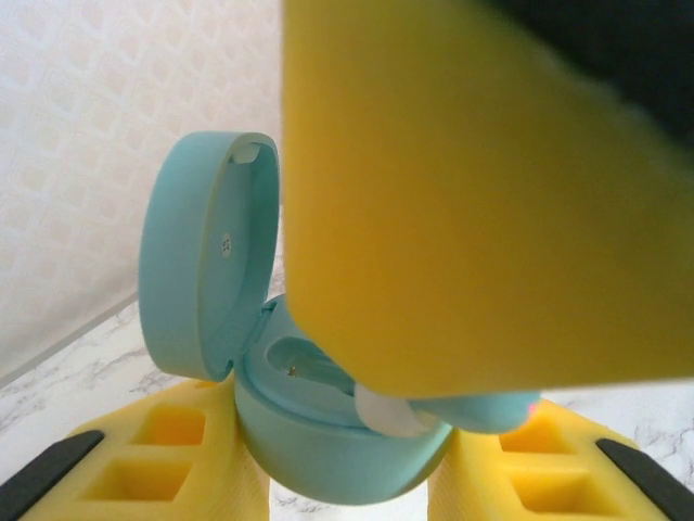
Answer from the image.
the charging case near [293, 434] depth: 57 millimeters
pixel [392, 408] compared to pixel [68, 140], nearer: pixel [392, 408]
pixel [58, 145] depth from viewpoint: 475 millimeters
